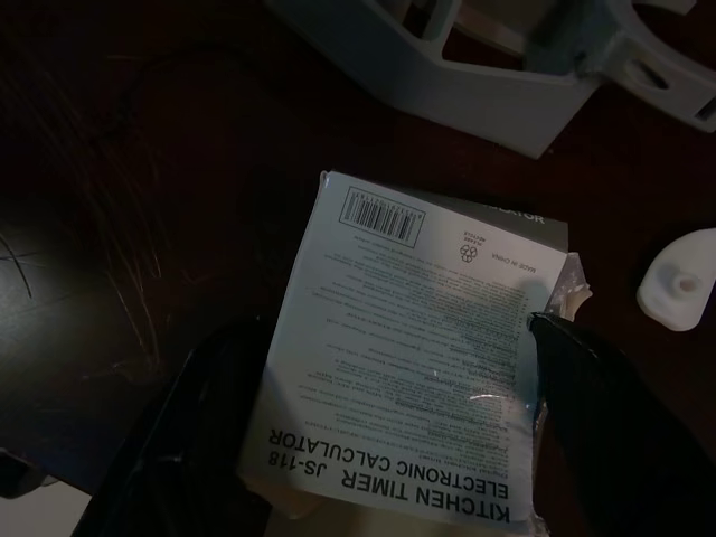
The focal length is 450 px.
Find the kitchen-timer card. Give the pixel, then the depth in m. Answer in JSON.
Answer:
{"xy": [432, 380], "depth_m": 0.097}

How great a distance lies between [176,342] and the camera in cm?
10.6

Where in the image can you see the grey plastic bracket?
[471, 56]

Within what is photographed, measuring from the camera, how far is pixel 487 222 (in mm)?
114

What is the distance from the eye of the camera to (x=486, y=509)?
9.0cm

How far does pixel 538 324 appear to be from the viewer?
0.104 metres

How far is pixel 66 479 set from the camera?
0.096m

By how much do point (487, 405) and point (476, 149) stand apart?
7.6cm

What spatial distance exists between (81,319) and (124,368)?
0.015 m

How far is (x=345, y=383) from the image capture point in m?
0.093

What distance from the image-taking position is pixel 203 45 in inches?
4.98

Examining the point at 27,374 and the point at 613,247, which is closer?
the point at 27,374

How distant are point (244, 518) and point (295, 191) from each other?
0.076 metres

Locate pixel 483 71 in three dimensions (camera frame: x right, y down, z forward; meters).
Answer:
(0.033, -0.050, 0.119)

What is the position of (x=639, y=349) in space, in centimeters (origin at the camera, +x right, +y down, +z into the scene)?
(8.4, 2.6, 13.5)

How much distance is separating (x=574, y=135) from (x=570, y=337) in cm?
7.9

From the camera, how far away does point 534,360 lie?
10.3cm
